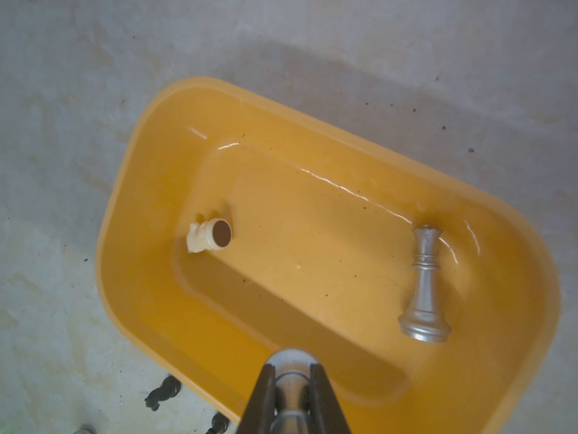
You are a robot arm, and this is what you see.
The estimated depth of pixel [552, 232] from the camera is 15.4 centimeters.
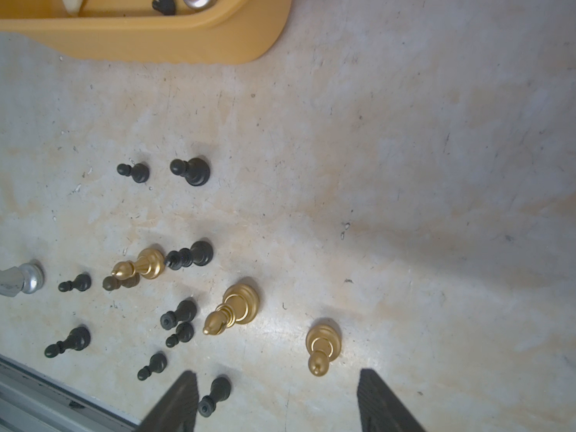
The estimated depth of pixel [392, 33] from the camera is 17.5 centimeters.
